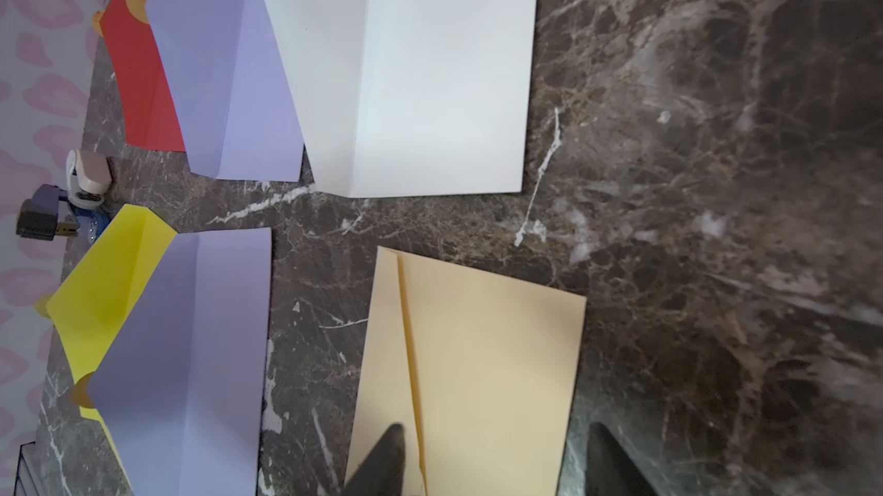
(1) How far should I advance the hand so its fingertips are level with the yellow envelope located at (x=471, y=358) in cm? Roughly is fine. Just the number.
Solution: 5
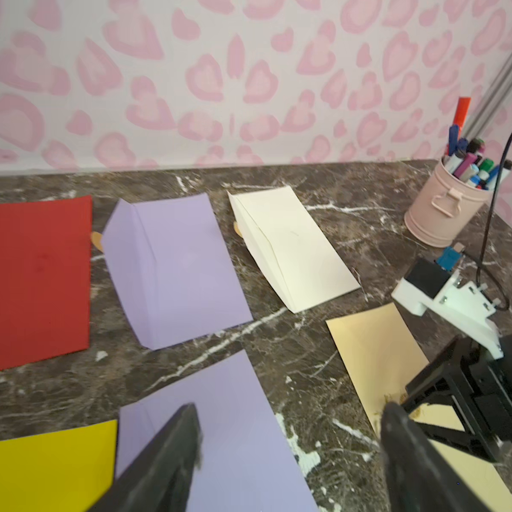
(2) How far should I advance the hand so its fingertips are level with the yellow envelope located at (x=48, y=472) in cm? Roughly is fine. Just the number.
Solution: 7
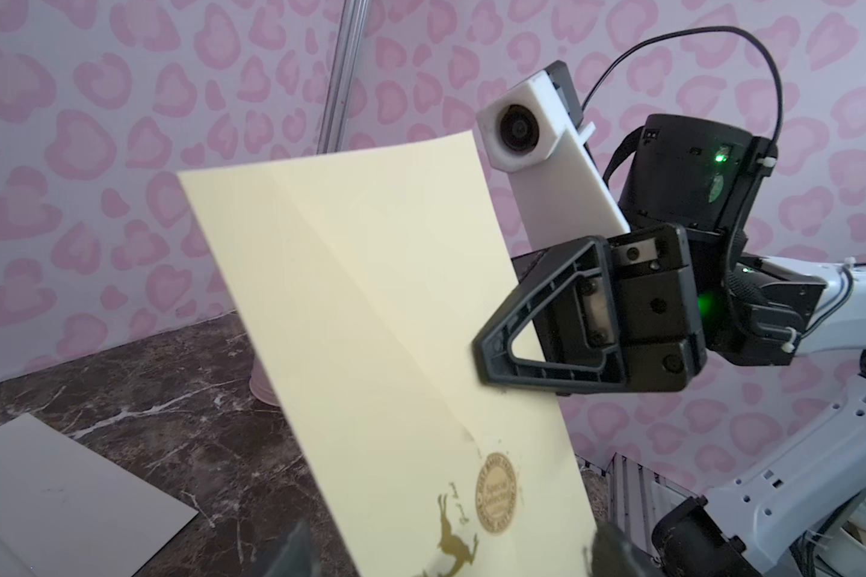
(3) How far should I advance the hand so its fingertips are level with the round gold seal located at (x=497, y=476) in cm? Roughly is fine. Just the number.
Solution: 4
